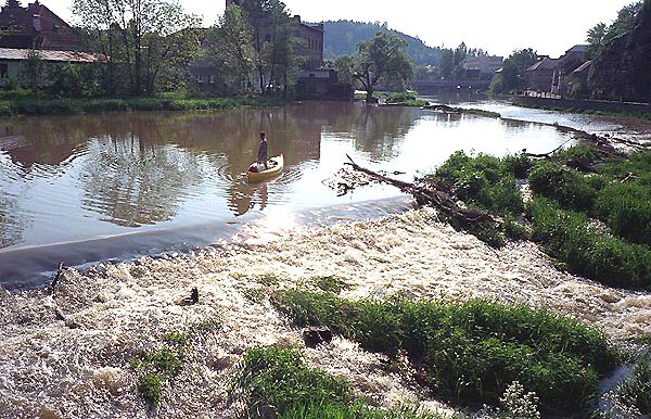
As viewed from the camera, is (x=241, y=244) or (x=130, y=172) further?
(x=130, y=172)

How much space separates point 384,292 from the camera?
34.3 feet

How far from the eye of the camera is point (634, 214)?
48.8 feet

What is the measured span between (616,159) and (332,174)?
14.9 m

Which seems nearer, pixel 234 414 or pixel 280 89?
pixel 234 414

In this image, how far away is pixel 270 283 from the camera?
10.1 metres

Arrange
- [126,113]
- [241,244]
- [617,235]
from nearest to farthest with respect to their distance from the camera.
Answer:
[241,244] → [617,235] → [126,113]

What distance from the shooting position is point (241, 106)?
5100 cm

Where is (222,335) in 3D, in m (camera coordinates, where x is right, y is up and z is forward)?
(-1.61, -1.99, 8.14)

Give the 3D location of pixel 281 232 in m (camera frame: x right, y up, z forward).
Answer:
(-1.15, -0.61, 13.52)

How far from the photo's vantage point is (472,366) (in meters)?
7.59

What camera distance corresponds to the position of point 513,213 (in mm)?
16625

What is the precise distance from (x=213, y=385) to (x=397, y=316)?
3.32 meters

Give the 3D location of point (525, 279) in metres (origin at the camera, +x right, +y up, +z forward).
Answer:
(4.62, -1.62, 11.95)

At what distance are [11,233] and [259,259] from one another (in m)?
5.91

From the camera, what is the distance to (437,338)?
8195 millimetres

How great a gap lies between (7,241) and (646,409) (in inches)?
491

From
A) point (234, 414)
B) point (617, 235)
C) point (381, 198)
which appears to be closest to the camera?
point (234, 414)

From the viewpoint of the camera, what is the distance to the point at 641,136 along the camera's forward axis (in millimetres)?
39719

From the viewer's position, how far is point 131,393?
6.63 meters

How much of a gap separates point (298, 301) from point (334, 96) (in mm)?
64432

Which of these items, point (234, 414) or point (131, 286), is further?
point (131, 286)

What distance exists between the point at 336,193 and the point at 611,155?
56.5 ft
